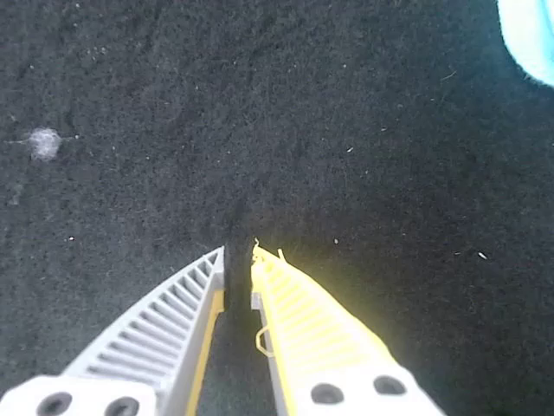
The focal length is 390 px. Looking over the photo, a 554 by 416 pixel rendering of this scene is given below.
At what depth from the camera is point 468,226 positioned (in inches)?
5.38

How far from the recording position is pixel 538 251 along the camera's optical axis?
136 mm

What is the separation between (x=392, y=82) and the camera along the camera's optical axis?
0.140 metres

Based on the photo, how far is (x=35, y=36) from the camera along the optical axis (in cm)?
14.4

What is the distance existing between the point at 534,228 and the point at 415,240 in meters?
0.041

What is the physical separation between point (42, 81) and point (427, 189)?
0.142 m

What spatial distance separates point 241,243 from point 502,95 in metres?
0.106

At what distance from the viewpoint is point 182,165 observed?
14.0 centimetres

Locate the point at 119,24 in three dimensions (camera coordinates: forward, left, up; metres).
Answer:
(0.144, 0.054, 0.065)

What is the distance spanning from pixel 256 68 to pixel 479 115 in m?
0.081

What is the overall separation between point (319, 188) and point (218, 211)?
0.037 m

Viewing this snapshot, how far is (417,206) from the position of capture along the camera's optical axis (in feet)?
0.451

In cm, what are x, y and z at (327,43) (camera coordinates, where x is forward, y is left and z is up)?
(14.2, -2.2, 5.7)

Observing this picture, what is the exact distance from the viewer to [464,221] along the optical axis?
0.449ft

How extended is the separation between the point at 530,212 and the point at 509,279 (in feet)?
0.080

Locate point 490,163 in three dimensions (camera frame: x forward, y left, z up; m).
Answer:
(0.138, -0.078, 0.014)

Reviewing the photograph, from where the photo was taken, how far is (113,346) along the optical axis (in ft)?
0.273

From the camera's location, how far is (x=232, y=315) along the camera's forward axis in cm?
13.6
